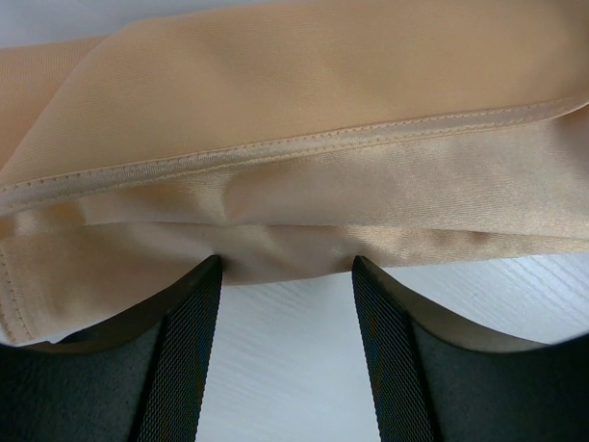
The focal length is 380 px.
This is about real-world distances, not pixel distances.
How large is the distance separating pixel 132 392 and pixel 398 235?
0.111 m

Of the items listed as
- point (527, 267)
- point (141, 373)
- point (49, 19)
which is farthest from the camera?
point (527, 267)

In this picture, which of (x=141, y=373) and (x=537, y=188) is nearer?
(x=141, y=373)

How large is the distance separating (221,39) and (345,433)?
0.643ft

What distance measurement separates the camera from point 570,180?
145mm

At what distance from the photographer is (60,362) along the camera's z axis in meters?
0.048

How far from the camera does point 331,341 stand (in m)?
0.180

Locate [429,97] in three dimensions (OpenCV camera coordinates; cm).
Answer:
(4.8, -4.4, 13.4)

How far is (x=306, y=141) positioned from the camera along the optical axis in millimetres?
129

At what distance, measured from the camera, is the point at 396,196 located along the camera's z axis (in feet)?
0.454

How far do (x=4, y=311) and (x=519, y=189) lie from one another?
0.650 ft

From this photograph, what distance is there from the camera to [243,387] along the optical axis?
0.598ft

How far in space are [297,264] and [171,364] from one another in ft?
0.238

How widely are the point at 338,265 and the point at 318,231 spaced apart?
0.060ft

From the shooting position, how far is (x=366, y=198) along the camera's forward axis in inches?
5.44

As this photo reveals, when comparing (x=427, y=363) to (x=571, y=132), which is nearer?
(x=427, y=363)

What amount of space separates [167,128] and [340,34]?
6.7cm

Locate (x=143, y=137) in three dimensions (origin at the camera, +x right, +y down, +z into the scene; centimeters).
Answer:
(-4.8, -2.6, 11.9)

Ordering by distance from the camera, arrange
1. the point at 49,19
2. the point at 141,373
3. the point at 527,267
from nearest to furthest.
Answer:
the point at 141,373 → the point at 49,19 → the point at 527,267

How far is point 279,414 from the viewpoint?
0.190m

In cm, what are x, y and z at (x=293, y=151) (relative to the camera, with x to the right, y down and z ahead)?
(0.0, -2.4, 12.9)

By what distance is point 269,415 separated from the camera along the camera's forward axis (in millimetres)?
190

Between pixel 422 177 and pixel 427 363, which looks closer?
pixel 427 363
